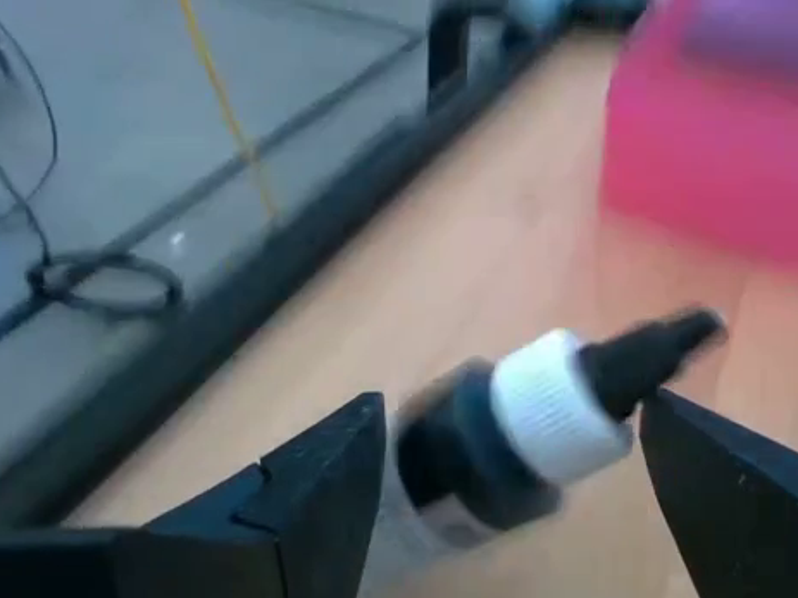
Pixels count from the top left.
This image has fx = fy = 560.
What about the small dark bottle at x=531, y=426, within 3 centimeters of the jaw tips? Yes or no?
yes

